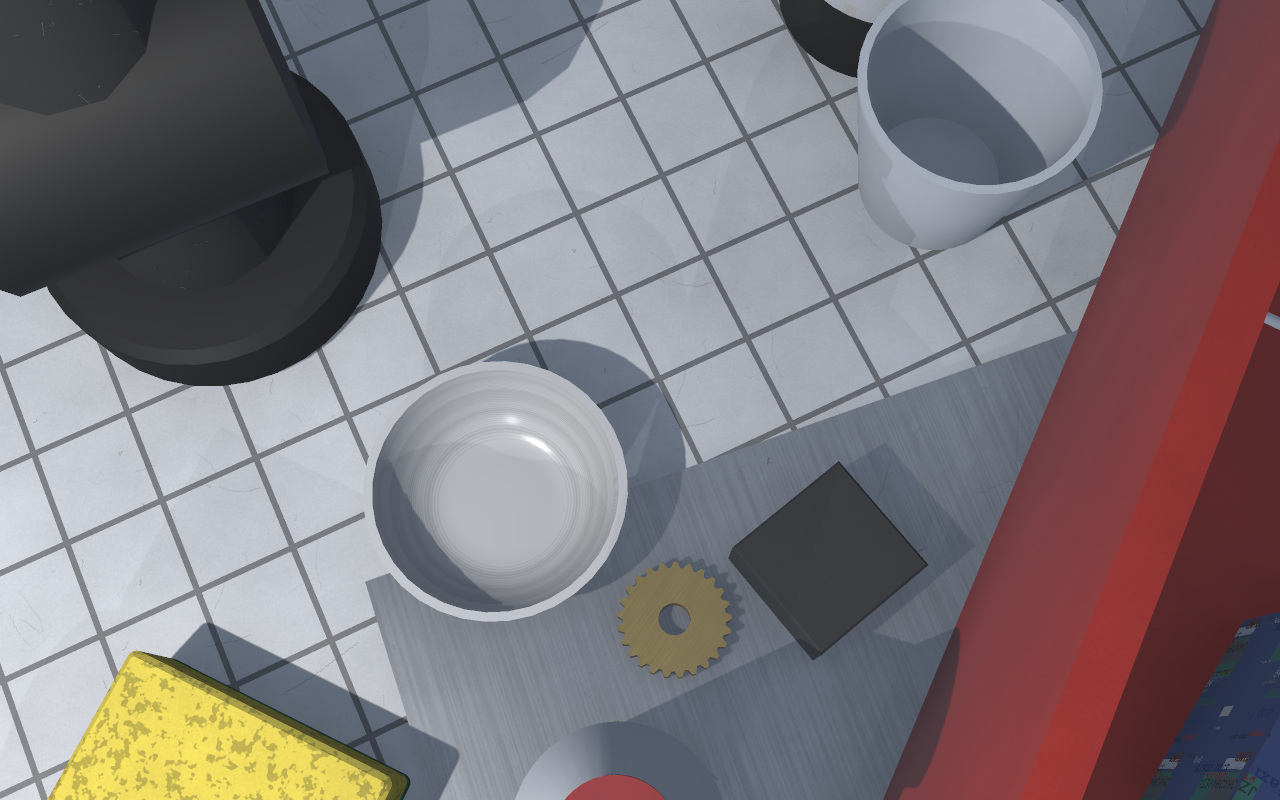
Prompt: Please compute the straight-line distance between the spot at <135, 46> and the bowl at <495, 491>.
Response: 19.1 cm

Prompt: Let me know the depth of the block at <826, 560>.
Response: 44.9 cm

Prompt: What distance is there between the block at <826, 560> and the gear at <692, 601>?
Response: 4.8 cm

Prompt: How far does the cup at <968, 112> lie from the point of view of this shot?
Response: 50.6 cm

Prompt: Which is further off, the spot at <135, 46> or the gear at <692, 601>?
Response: the gear at <692, 601>

